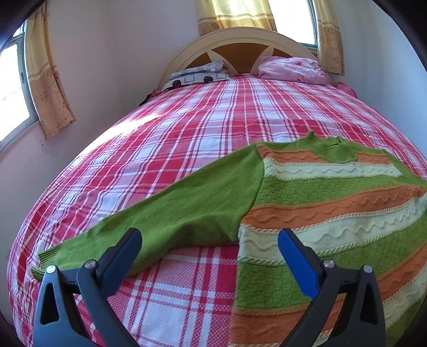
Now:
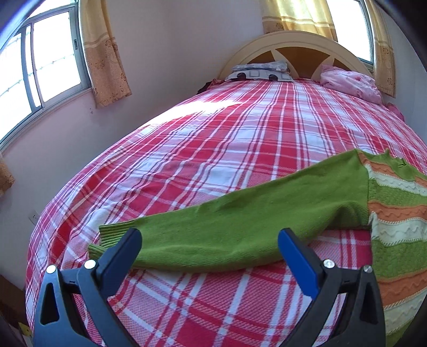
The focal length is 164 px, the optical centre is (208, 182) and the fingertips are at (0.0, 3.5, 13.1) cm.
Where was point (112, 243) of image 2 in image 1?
[46, 264]
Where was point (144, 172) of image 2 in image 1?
[66, 205]
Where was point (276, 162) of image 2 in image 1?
[156, 180]
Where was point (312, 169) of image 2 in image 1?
[186, 180]
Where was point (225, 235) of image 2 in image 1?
[97, 253]
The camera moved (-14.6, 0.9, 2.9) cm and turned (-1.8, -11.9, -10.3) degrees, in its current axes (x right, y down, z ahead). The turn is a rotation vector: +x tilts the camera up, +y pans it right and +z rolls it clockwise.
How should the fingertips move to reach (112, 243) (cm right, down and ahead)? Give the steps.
Same point in image 1: (46, 264)
Lens distortion: too large to triangulate
Depth ≈ 18.5 cm
Right of the camera ≈ -13.2 cm
Down from the camera ≈ 8.3 cm
From the fingertips = (right, down, depth) − fingertips = (-13.2, 8.3, 18.5) − (0.0, 3.5, 13.1) = (-13.2, 4.8, 5.4) cm
Would closing now pinch that exact spot? no
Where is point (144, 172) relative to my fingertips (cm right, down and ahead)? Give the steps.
Same point in image 1: (66, 205)
Lens distortion: too large to triangulate
Depth ≈ 30.7 cm
Right of the camera ≈ -12.7 cm
Down from the camera ≈ -1.9 cm
From the fingertips = (right, down, depth) − fingertips = (-12.7, -1.9, 30.7) − (0.0, 3.5, 13.1) = (-12.7, -5.4, 17.6) cm
Would closing now pinch that exact spot? no
